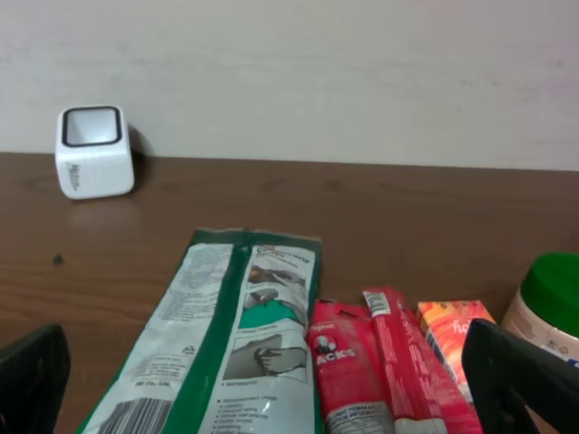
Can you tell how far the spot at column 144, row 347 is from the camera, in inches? 10.4 inches.
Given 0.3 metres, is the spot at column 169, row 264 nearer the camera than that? No.
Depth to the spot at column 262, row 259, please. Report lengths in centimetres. Depth: 35.1 centimetres.
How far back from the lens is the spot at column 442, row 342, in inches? I'd estimate 11.5 inches.
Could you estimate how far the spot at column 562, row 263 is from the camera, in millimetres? It's about 291 millimetres away.
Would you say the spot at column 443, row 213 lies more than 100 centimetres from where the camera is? No.
